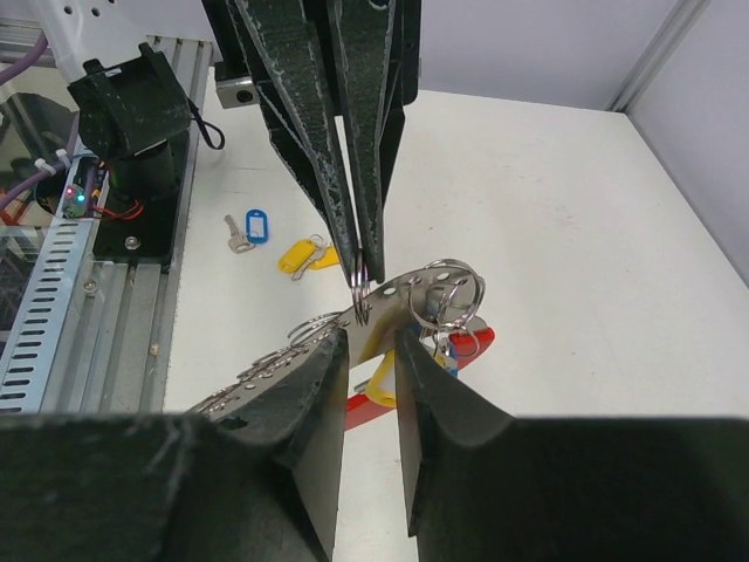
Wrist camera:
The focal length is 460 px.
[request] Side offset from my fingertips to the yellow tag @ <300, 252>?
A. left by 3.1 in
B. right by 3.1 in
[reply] A
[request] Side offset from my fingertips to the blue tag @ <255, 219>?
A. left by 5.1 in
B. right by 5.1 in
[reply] A
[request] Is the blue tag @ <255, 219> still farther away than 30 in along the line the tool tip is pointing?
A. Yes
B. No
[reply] B
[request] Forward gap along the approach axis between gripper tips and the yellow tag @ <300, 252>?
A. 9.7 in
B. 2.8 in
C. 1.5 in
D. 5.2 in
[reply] A
